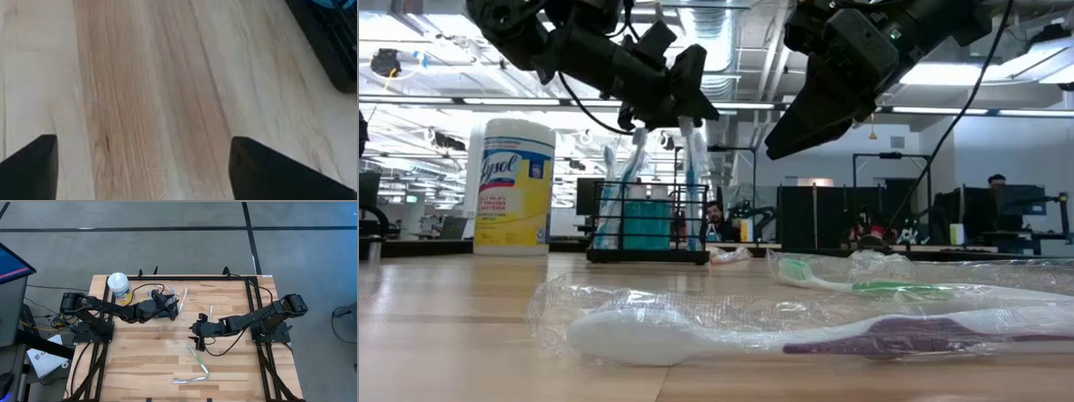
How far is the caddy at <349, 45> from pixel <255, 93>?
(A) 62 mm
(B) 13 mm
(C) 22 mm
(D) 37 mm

(A) 62 mm

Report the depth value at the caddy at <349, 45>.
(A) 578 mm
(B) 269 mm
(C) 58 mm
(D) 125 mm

(B) 269 mm

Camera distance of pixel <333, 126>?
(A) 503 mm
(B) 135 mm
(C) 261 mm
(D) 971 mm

(C) 261 mm

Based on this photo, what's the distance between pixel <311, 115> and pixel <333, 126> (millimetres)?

13 mm

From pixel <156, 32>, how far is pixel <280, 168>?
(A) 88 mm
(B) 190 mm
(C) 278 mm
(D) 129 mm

(B) 190 mm

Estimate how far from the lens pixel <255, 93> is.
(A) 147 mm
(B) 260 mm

(B) 260 mm

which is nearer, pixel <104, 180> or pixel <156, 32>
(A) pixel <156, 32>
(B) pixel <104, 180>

(B) pixel <104, 180>

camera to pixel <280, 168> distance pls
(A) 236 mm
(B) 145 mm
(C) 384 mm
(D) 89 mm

(D) 89 mm

